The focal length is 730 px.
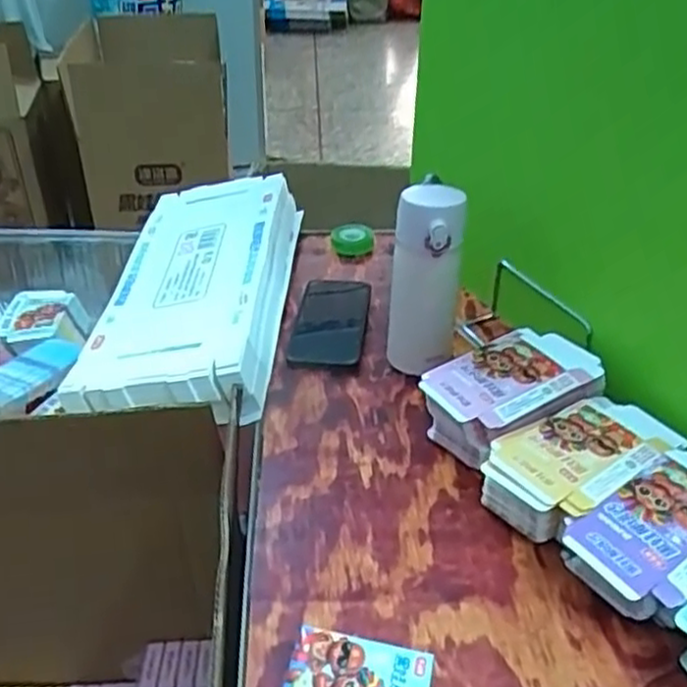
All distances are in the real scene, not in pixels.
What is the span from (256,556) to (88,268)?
686 mm

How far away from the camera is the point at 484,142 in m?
0.98

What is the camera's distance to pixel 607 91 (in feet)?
3.12

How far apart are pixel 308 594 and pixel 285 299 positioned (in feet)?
1.28

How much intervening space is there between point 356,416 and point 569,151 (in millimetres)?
529

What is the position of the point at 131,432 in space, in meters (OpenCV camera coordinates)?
(-0.196, 0.082, 0.678)

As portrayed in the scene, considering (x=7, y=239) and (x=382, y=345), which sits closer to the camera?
(x=382, y=345)

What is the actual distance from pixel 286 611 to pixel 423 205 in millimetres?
368

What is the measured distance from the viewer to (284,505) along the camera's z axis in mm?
623

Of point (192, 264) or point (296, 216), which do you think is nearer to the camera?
point (192, 264)

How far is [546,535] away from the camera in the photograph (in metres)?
0.58

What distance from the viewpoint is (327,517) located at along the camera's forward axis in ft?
2.00

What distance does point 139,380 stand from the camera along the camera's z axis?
27.44 inches

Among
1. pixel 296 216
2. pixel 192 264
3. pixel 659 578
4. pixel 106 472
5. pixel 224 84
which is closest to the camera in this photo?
pixel 659 578

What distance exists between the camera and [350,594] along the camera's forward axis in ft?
1.80

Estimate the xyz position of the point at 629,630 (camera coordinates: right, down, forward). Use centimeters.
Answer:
(20.5, 20.5, 52.6)

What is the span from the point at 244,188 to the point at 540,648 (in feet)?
2.34

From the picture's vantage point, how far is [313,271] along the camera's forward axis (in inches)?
36.33

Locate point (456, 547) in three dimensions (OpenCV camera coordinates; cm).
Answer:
(9.0, 16.3, 58.6)

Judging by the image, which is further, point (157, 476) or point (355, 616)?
point (157, 476)

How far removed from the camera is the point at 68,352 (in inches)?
35.48

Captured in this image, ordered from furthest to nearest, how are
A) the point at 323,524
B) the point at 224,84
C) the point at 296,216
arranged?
the point at 224,84 → the point at 296,216 → the point at 323,524

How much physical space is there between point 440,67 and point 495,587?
0.59 metres
